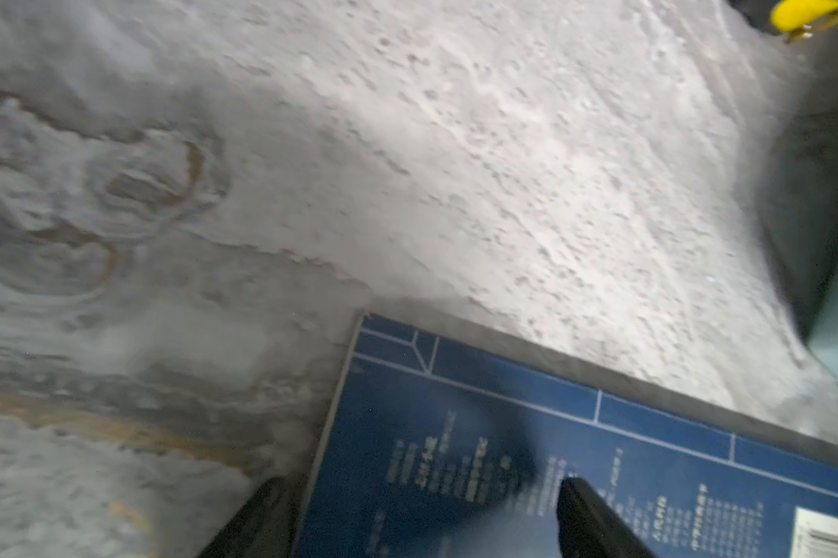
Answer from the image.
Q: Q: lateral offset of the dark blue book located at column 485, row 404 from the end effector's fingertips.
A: Right: 0.5 inches
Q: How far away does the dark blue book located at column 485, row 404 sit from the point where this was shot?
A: Approx. 3.9 inches
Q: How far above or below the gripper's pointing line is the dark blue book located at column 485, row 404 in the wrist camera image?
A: Up: 0.7 inches
